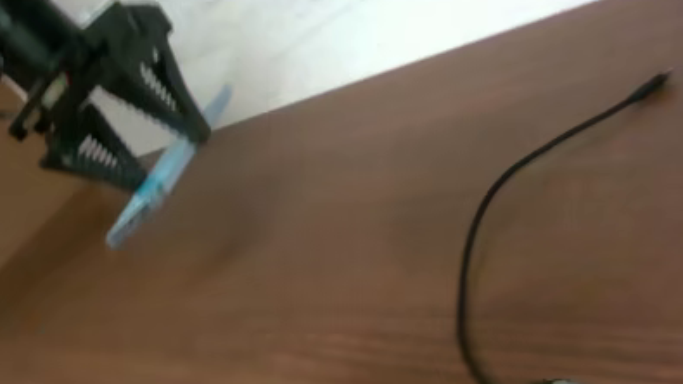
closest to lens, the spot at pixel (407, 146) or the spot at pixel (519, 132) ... the spot at pixel (519, 132)
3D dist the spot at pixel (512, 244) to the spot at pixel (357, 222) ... 0.139 meters
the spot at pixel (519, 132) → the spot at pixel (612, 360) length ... 0.220 meters
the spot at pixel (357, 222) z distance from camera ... 0.462 meters
